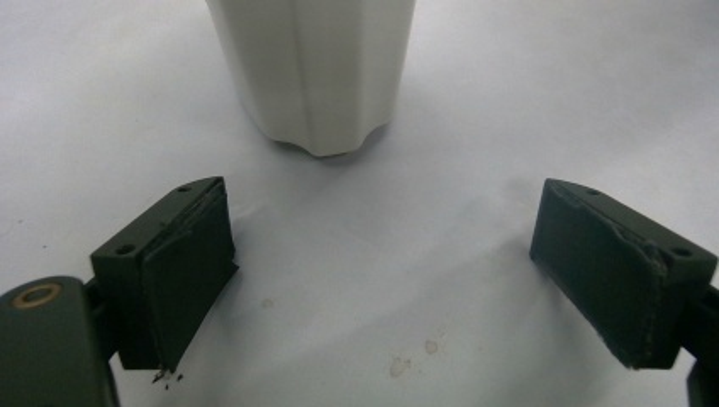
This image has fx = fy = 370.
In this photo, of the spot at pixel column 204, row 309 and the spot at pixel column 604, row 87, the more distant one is the spot at pixel column 604, row 87.
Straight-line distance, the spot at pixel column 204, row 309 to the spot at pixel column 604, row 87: 147 millimeters.
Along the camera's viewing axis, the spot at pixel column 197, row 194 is 79 millimeters out.
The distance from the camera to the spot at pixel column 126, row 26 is 138 millimeters.
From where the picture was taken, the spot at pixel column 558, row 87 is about 131 millimeters away.
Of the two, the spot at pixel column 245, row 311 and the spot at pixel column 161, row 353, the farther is the spot at pixel column 245, row 311.
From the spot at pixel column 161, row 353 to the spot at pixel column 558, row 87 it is 142 millimeters.
